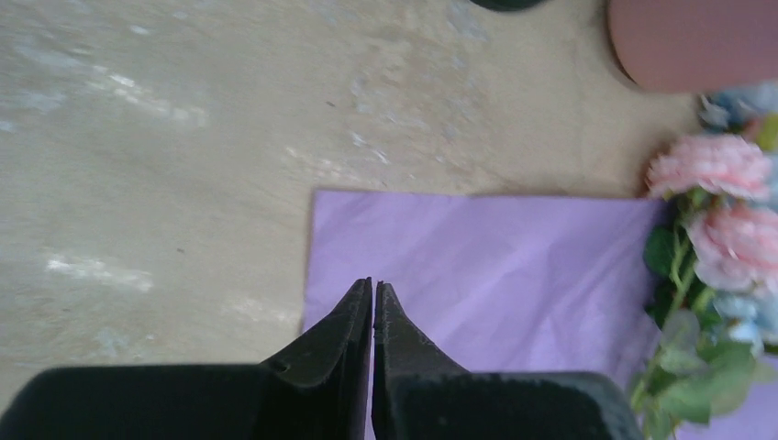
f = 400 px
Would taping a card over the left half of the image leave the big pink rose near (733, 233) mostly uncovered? yes
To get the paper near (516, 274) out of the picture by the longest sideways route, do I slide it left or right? left
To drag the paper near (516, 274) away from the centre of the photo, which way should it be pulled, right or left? right
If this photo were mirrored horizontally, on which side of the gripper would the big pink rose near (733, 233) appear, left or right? left
